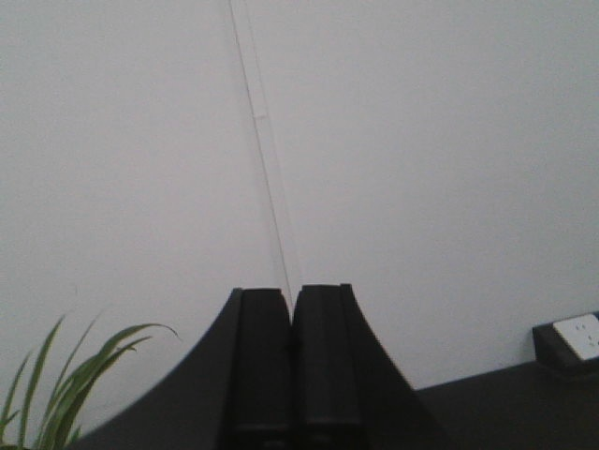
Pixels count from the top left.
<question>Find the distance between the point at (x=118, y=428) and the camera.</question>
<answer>0.068 metres</answer>
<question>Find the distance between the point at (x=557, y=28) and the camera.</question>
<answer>0.893 metres</answer>
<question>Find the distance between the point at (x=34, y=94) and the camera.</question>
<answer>0.779 metres</answer>
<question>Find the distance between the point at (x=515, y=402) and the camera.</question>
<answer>0.803 metres</answer>
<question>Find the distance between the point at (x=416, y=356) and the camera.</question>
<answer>0.892 metres</answer>
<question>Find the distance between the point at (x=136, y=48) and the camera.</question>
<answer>0.797 metres</answer>
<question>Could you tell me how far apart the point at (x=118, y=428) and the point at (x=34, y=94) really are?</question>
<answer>0.847 metres</answer>
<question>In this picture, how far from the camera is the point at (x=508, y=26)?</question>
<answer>0.881 metres</answer>
